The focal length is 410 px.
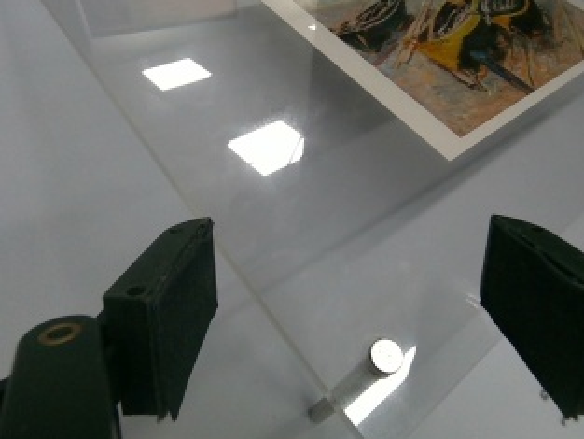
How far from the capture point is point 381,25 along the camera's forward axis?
170 mm

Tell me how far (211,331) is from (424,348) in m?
0.086

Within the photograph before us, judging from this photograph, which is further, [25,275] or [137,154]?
[137,154]

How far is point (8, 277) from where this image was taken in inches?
5.16

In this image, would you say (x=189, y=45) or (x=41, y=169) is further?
(x=189, y=45)

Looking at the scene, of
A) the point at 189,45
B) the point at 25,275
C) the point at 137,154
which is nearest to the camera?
the point at 25,275

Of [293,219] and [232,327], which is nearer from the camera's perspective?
[232,327]

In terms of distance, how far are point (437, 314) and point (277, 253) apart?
7.4cm

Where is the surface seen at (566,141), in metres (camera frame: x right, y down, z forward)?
(0.169, -0.048, 0.243)

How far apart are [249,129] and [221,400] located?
10.9cm

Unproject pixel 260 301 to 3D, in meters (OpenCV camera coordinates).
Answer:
(-0.011, 0.030, 0.149)

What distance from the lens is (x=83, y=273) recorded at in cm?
13.8

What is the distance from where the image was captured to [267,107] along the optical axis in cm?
18.5

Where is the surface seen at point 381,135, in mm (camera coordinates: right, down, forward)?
(44, -41, 199)

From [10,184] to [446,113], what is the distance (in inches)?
6.08

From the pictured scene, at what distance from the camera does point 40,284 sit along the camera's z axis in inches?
5.23

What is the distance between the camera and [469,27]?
18.2 centimetres

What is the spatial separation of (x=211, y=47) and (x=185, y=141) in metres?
0.053

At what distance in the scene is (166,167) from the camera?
15.8 cm

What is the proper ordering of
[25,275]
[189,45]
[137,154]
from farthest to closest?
[189,45] → [137,154] → [25,275]

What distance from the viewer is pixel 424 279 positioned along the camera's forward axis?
17.5cm

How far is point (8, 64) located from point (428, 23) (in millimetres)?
172

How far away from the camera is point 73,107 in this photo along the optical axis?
0.159 m
